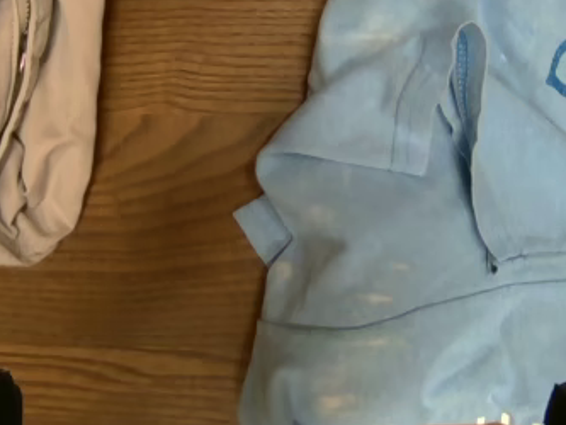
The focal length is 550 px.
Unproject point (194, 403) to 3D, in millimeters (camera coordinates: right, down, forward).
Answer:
(-46, 100, 288)

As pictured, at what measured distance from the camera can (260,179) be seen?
26.5 centimetres

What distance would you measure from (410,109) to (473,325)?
103 mm

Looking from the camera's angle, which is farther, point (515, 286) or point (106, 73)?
point (106, 73)

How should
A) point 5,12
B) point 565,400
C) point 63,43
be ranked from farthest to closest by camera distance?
point 63,43 > point 5,12 > point 565,400

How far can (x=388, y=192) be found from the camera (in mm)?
252

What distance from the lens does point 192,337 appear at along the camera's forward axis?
28.6 cm

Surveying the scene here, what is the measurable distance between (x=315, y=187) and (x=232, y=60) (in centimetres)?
7.8

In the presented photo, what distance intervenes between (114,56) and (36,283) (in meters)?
0.125

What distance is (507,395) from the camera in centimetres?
25.9

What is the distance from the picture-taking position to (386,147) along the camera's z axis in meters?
0.246

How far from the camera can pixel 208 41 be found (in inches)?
10.83

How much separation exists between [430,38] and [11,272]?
0.240m

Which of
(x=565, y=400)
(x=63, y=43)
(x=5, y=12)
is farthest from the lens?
(x=63, y=43)

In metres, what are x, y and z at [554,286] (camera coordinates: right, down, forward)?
(0.126, 0.034, 0.255)

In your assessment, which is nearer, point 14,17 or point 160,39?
point 14,17

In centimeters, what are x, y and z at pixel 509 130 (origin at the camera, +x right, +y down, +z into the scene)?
(10.0, -3.7, 24.4)

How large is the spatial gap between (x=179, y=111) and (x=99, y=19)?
0.056 m

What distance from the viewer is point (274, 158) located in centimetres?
25.8

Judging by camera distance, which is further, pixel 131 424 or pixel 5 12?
pixel 131 424

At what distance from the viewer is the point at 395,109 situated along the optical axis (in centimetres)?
24.4

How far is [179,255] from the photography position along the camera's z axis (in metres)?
0.284

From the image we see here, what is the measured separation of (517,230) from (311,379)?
11.6 centimetres
